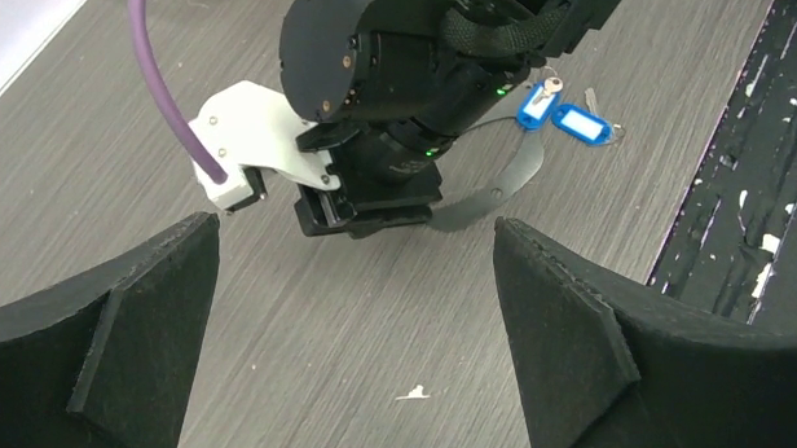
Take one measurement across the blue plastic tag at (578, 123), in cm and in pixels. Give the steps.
Real size ≈ 4.8 cm
Opposite edges: (554, 110), (609, 139)
Size in pixels = √((609 - 554)² + (139 - 110)²) = 62 px
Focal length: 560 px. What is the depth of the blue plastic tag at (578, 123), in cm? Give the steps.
Distance from the camera = focal length · real size / size in pixels = 560 · 4.8 / 62 = 43.4 cm
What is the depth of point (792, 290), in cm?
34.9
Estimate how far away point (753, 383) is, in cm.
5.1
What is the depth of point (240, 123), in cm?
28.7
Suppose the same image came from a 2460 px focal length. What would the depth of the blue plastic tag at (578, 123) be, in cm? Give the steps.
Distance from the camera = focal length · real size / size in pixels = 2460 · 4.8 / 62 = 190.5 cm
